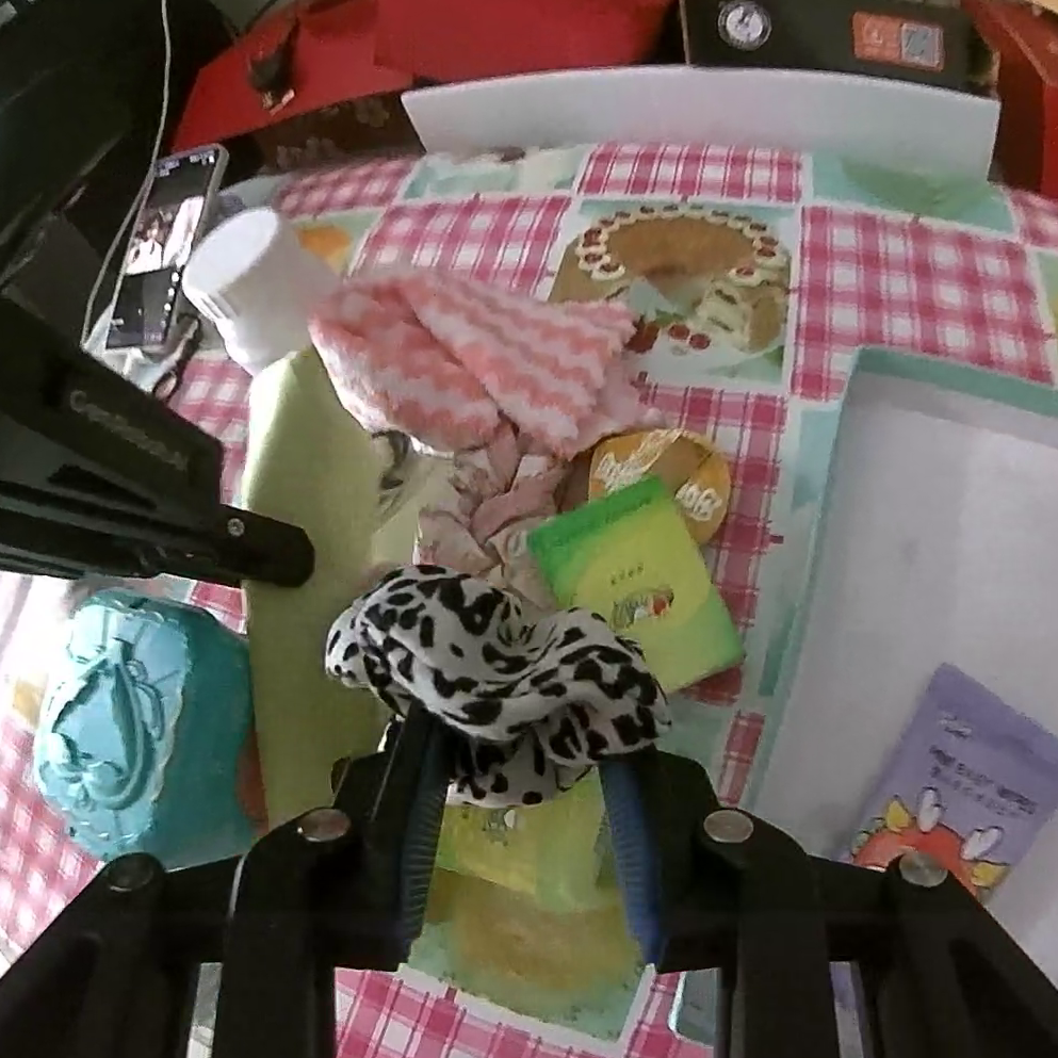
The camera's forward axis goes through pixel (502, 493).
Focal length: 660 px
pos of the small purple packet relative to cam, x right, y down, z forward, in metres

(0.130, 0.074, 0.145)

quick one: x, y, z of the blue pack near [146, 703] from the camera in metres? axes x right, y down, z forward.

(-0.104, 0.049, 0.159)

